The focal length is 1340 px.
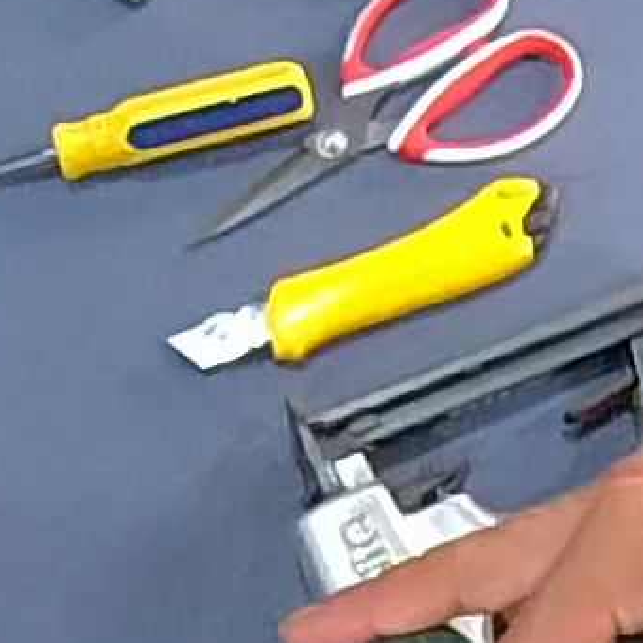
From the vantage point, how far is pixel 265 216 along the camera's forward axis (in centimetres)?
58.2

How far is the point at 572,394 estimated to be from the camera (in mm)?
544

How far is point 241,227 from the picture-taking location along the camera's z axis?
1.900 feet

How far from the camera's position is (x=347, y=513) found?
498 millimetres

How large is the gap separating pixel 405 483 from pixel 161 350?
0.371 ft

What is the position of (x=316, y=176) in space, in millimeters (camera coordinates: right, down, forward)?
(-2, -64, 586)

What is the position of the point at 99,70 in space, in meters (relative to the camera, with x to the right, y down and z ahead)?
(-0.102, -0.114, 0.600)

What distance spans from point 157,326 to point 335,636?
23.1 cm

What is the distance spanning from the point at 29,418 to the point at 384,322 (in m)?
0.152

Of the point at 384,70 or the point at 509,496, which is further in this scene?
the point at 384,70

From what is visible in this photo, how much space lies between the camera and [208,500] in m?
0.534

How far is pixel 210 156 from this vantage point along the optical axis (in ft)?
1.915

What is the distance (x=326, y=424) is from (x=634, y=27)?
0.252 metres

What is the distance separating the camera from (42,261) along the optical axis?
0.564 metres

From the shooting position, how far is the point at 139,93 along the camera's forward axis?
1.908 ft

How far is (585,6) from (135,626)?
1.132ft

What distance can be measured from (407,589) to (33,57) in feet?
1.165

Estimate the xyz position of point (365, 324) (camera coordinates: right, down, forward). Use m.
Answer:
(0.018, 0.001, 0.560)

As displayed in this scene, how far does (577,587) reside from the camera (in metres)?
0.317

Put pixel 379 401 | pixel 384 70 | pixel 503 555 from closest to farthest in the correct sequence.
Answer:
1. pixel 503 555
2. pixel 379 401
3. pixel 384 70

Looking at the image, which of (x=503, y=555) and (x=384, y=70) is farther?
(x=384, y=70)

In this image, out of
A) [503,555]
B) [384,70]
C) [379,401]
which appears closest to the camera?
[503,555]
